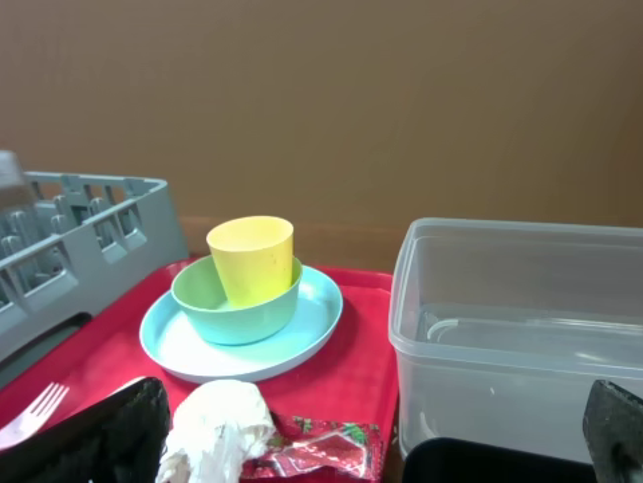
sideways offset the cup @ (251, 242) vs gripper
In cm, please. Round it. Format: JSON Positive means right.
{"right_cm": -12}
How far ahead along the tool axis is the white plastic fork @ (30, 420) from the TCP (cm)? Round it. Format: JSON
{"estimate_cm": 15}
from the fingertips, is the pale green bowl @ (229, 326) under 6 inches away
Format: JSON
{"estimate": false}
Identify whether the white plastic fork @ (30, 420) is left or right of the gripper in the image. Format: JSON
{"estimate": "left"}
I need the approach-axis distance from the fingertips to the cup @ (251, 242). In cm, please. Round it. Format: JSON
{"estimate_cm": 28}
